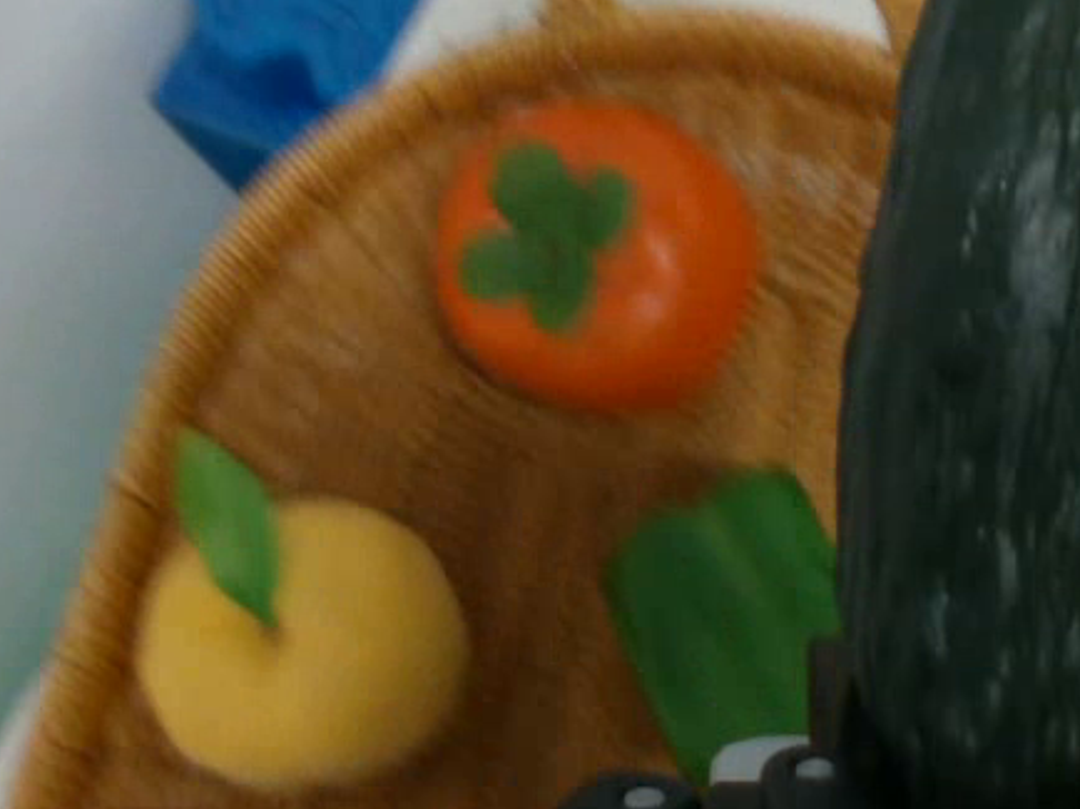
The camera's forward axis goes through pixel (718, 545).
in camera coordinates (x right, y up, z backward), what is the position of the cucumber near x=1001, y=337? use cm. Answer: [2.7, 2.0, -14.5]
